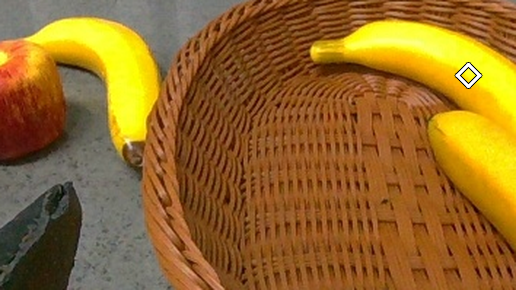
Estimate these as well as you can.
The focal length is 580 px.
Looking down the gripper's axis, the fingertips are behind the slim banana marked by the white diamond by twenty-three centimetres.
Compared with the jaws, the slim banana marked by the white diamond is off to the right.
